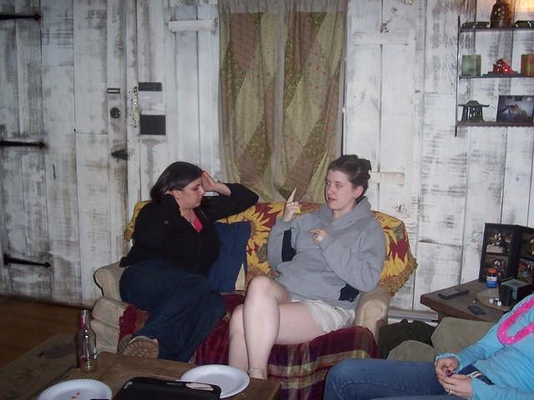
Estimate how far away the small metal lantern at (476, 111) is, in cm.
334.0
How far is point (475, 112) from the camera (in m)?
3.277
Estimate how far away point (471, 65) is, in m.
3.286
